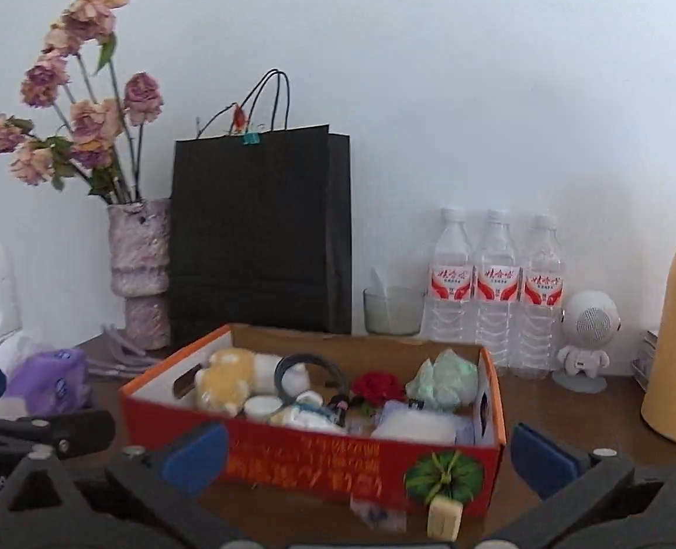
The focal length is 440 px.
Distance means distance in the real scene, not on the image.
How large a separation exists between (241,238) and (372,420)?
11.59 inches

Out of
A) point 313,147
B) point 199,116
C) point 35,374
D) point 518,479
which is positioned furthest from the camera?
point 199,116

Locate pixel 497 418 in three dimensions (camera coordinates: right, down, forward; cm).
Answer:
(12.3, 11.0, 30.6)

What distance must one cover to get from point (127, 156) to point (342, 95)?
0.37 meters

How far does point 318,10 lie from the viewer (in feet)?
1.97

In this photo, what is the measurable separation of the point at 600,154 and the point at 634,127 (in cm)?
7.5

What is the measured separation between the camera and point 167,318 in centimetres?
67.2

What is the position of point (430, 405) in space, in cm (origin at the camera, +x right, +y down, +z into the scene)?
(9.9, 14.0, 44.4)

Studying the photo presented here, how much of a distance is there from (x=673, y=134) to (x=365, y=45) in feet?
1.57

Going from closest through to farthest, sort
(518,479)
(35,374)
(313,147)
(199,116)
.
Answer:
(518,479)
(35,374)
(313,147)
(199,116)

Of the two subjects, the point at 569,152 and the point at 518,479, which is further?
the point at 569,152

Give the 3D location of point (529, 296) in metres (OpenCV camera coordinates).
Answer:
(0.248, 0.025, 0.528)

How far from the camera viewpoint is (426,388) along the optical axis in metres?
0.45

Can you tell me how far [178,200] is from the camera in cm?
59.8

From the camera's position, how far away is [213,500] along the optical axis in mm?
311

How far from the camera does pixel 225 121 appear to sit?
24.28 inches

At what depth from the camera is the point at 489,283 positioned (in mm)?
541

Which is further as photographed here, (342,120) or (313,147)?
(342,120)

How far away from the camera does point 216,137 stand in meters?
0.58

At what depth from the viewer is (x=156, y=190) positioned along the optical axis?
2.392 ft

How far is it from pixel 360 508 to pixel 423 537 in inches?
2.08

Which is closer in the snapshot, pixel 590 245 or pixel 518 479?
pixel 518 479

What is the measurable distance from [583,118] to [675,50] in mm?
219
